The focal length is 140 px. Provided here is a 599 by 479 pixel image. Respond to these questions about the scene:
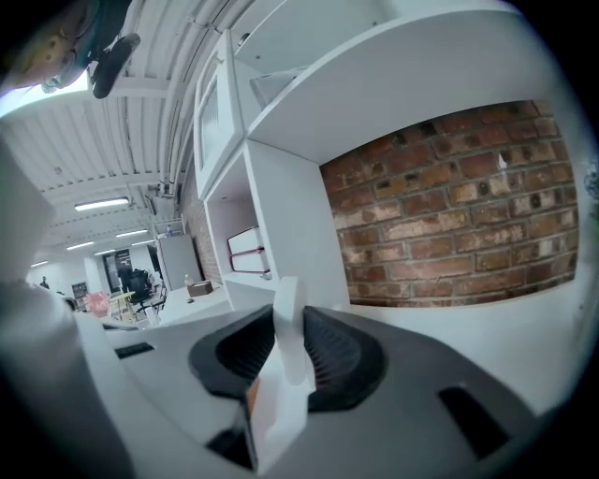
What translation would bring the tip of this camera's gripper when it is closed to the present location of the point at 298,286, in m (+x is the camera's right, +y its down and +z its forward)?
(0.013, -0.013, 0.007)

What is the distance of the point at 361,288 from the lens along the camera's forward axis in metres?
0.423

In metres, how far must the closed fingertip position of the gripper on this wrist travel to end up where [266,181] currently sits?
0.189

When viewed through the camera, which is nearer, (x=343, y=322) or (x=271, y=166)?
(x=343, y=322)

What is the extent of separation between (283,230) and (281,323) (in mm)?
151

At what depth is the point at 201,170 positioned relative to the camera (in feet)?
1.176

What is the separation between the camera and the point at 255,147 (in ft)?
0.706

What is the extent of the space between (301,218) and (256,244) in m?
0.113

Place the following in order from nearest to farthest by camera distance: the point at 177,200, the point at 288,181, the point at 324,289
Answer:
the point at 288,181 → the point at 324,289 → the point at 177,200

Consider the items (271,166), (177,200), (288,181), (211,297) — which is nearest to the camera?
(271,166)

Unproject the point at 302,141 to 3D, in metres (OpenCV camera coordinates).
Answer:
(0.024, -0.194, 0.250)

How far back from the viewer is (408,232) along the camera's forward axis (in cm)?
30.7

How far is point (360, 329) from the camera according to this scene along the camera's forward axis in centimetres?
6.6

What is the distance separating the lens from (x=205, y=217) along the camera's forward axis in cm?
143.9

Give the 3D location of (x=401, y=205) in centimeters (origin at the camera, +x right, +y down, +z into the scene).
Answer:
(28.8, -8.7, 30.9)

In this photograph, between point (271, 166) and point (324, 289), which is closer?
point (271, 166)

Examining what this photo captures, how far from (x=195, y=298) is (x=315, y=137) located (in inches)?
55.72

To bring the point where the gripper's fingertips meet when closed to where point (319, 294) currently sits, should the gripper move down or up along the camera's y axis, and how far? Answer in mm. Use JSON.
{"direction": "down", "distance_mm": 60}

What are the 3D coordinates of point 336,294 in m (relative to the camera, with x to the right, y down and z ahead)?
(0.111, 0.135, 0.319)

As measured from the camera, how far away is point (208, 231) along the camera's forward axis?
144.4 centimetres

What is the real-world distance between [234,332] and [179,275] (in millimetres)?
2410

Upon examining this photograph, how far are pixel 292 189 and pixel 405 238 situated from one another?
320mm

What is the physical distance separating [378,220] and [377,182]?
10.4 cm

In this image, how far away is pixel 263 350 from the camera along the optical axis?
0.091 metres

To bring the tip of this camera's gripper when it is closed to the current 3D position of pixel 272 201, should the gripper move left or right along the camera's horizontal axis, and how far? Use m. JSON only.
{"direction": "left", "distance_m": 0.022}

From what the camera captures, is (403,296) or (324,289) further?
(403,296)

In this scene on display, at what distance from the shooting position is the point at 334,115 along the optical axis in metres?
0.186
